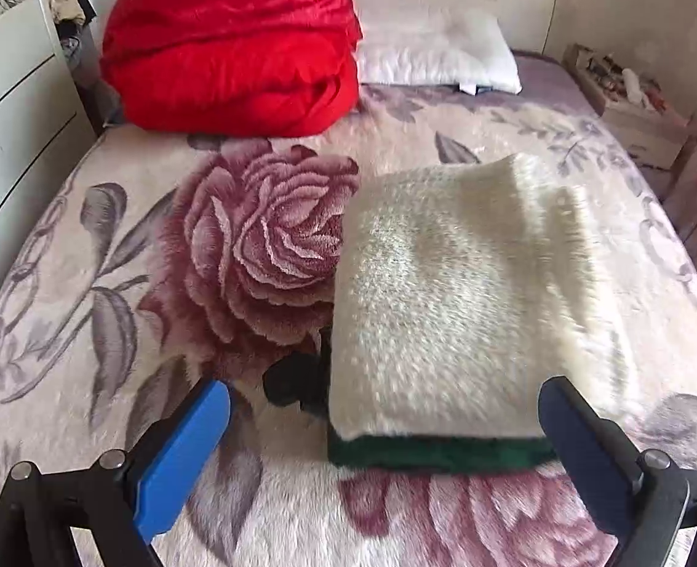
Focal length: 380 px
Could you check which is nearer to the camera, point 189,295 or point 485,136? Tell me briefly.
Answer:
Point 189,295 is nearer.
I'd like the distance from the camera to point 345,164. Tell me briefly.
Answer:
About 654 mm from the camera.
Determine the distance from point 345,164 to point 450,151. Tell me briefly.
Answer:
Close to 206 mm.
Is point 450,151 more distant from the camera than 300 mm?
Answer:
yes
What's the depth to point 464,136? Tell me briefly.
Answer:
That's 709 mm.
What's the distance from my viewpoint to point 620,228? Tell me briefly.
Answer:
Around 572 mm.
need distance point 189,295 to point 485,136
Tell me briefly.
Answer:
Just about 640 mm.
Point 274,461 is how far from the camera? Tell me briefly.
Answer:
Somewhere near 392 mm.
